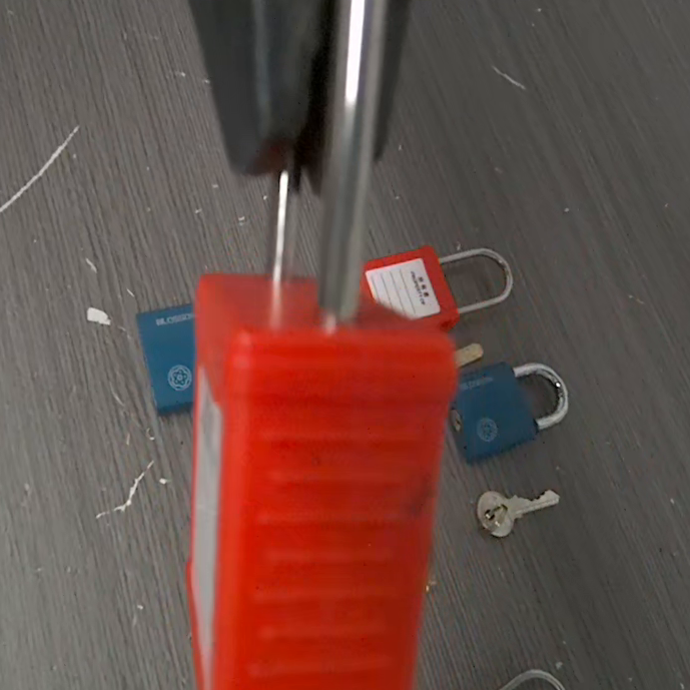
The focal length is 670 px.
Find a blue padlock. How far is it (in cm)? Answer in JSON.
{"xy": [496, 422], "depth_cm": 31.5}
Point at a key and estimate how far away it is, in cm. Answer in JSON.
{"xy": [503, 509], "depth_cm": 31.3}
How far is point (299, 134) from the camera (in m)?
0.071
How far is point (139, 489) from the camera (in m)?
0.295
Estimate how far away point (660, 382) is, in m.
0.352
